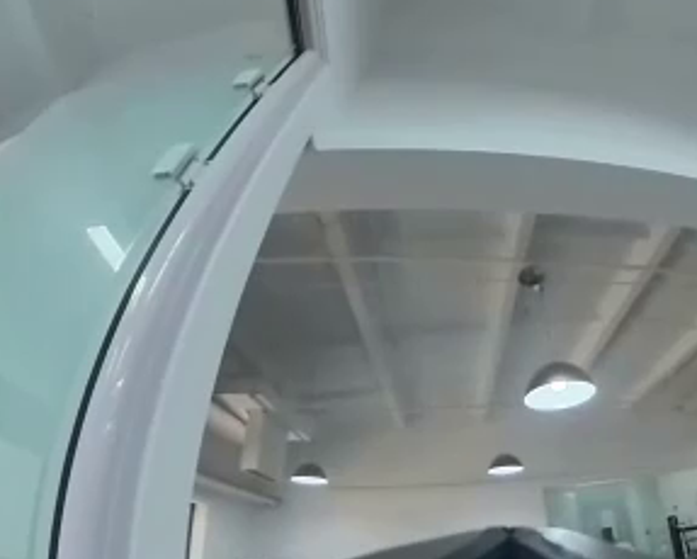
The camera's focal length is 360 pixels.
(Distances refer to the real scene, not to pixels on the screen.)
- point-to-point distance the spot at [501, 445]–the spot at [486, 188]: 5140 millimetres
- extra depth of the spot at [251, 390] over the spot at [574, 207]: 2228 millimetres
- the spot at [540, 113] depth (from camera): 1078 millimetres
- the spot at [336, 280] z-depth: 3341 millimetres
- nearer of the spot at [486, 188] and the spot at [501, 445]: The spot at [486, 188]
- distance from camera to the spot at [554, 113]: 1075 millimetres
